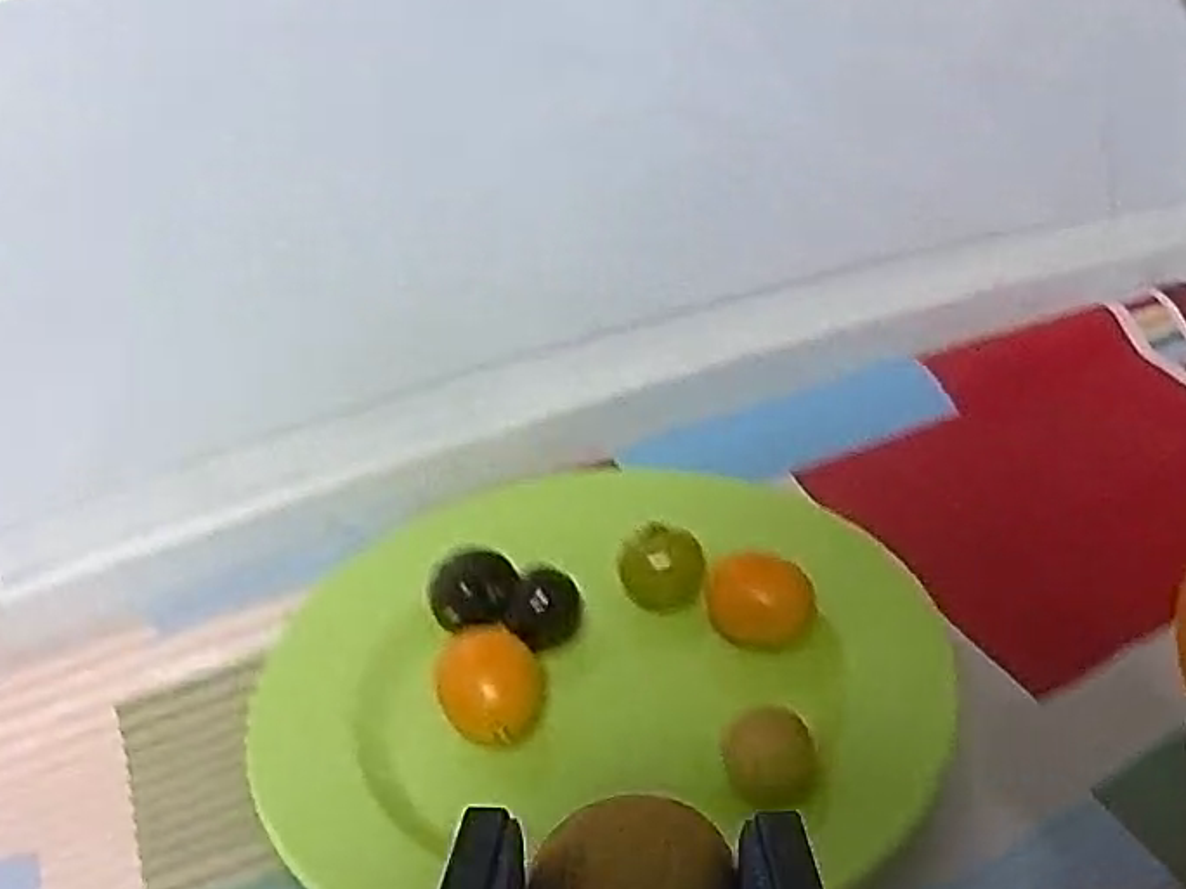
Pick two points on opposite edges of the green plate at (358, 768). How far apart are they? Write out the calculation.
Physical size ≈ 21.8 cm
Edges: (251, 712), (952, 670)
Apparent size = √((952 − 251)² + (712 − 670)²) = 702 px
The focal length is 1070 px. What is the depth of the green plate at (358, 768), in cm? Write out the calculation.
Distance = focal length × physical size / apparent size = 1070 × 21.8 / 702 = 33.2 cm
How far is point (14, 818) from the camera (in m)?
0.313
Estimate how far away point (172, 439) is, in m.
0.360
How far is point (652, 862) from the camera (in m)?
0.119
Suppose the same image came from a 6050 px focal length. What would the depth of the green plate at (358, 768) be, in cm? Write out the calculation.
Distance = focal length × physical size / apparent size = 6050 × 21.8 / 702 = 187.9 cm
